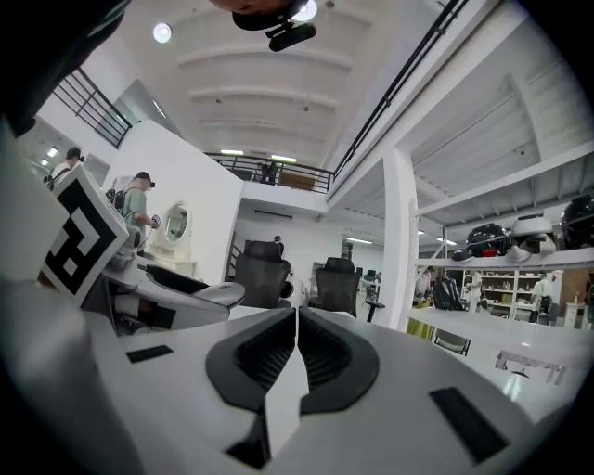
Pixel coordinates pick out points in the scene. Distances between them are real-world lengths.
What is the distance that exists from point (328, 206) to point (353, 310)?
2667 mm

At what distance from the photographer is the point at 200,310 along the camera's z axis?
10.0cm

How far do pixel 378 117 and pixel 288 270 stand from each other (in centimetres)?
279.7

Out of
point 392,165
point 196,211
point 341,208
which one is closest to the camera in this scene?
point 392,165

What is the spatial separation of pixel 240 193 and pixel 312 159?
5.693m

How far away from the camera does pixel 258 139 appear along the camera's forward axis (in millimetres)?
5490

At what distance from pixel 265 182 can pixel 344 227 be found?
3.030 metres

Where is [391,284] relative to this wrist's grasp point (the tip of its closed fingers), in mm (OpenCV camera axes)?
(801, 340, 935)

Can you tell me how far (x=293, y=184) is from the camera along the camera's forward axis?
3853 millimetres

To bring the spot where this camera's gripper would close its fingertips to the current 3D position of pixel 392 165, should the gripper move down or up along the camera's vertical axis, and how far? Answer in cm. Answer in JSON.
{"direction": "up", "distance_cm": 81.0}

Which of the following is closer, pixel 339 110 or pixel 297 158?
pixel 339 110

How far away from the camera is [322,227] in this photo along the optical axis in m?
4.714

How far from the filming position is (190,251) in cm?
173.5

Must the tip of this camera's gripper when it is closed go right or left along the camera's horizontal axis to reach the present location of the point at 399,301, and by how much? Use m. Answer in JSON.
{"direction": "right", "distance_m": 0.852}

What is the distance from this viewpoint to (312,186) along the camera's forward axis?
3.949 metres

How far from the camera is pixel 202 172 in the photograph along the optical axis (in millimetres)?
1885

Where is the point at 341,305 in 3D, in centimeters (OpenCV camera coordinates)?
(45.5, 71.1, 136.8)

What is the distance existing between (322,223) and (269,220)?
5.823ft

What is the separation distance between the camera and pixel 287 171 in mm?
3946

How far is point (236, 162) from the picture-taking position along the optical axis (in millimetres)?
3651

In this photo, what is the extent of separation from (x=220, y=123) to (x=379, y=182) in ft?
21.745

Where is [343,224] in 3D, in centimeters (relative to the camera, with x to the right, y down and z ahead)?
(159.9, -49.4, 474.8)

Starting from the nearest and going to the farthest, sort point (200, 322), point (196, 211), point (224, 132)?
point (200, 322), point (196, 211), point (224, 132)

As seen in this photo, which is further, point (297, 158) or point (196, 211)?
point (297, 158)

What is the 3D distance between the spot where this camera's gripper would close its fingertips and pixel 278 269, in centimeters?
116.6

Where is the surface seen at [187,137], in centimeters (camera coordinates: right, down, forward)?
(-551.3, -505.3, 509.6)

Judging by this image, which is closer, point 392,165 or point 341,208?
point 392,165
